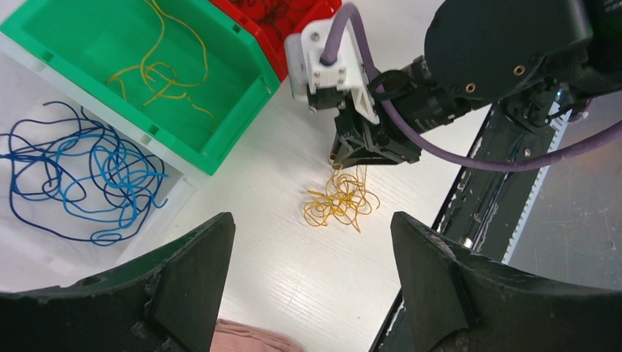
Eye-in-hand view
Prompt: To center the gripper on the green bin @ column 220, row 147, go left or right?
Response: Left

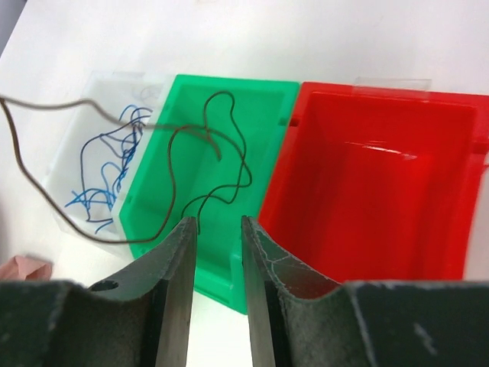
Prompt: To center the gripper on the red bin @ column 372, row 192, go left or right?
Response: Right

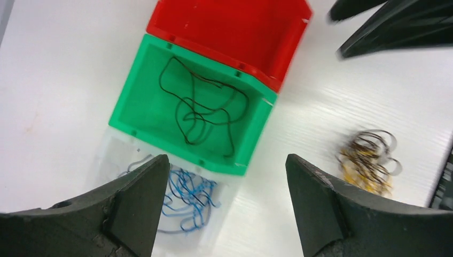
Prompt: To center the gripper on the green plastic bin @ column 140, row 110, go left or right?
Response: Left

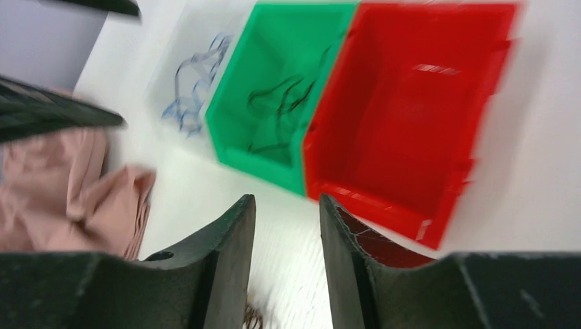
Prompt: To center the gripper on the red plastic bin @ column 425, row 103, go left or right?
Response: Right

